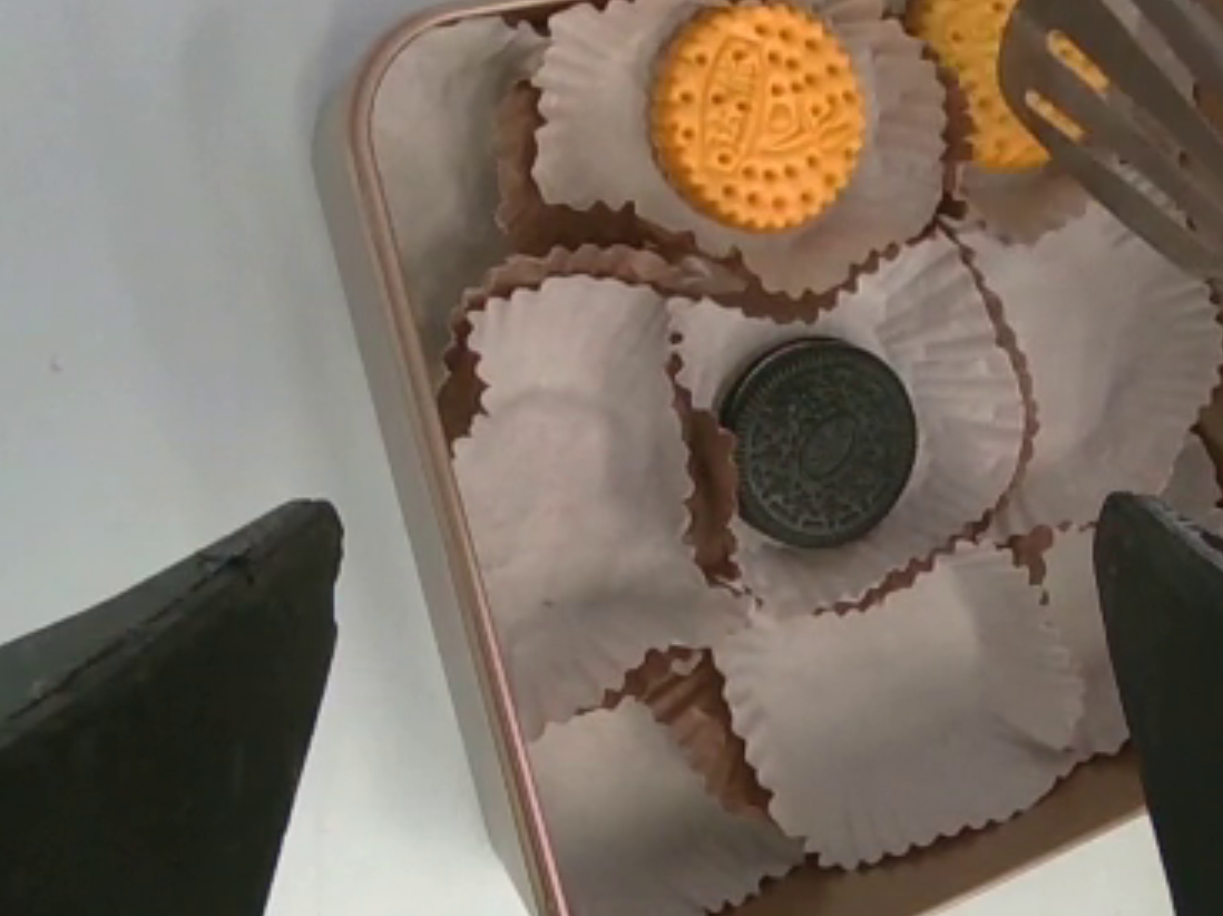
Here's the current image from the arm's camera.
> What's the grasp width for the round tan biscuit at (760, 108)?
4.7 cm
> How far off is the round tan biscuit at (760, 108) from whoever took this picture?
27.0 cm
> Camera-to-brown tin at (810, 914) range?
26.0 cm
